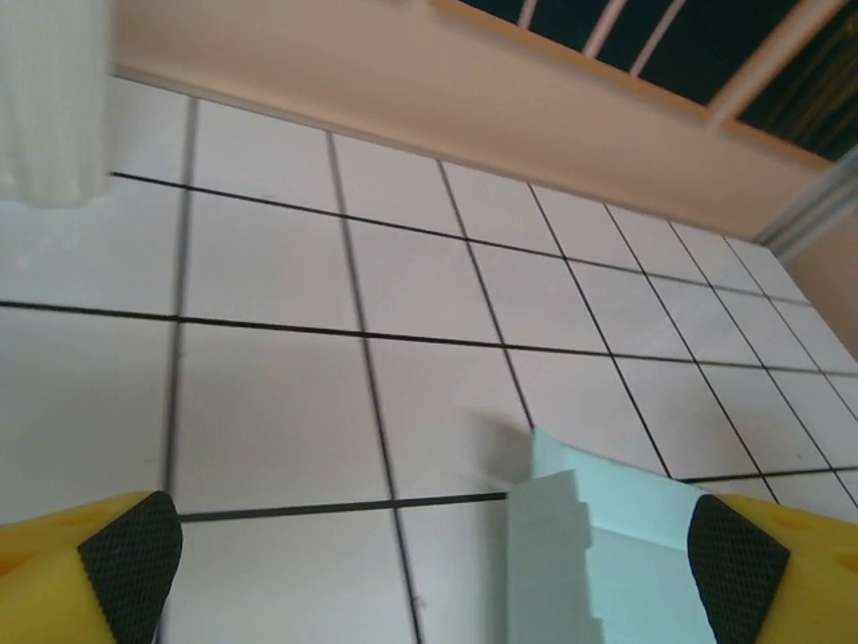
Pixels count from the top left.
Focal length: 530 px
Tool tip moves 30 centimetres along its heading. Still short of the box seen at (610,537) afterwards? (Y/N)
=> N
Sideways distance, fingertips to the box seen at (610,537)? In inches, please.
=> right by 4.0 inches
